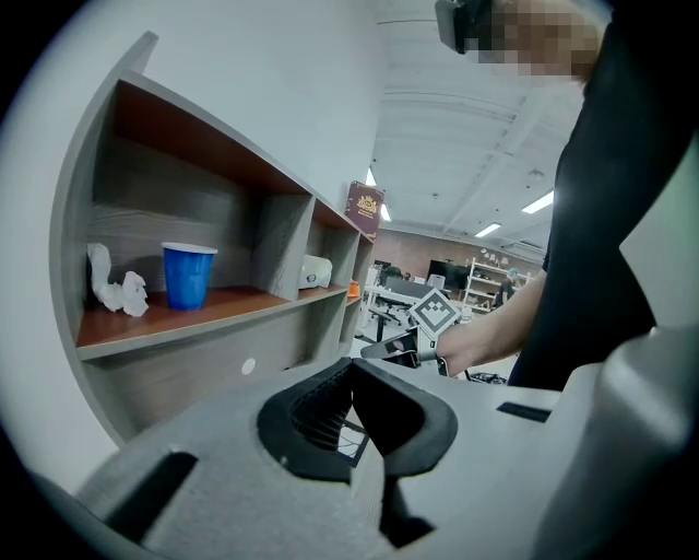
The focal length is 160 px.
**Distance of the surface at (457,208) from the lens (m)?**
Maybe 3.382 m.

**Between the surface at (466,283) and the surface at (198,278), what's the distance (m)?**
I'd say 5.337 m.

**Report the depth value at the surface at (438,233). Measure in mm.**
Approximately 4254 mm.

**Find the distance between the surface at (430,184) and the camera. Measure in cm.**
It's about 282.0 cm away.

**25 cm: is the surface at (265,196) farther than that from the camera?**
yes

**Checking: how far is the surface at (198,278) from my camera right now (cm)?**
Estimated at 15.9 cm.

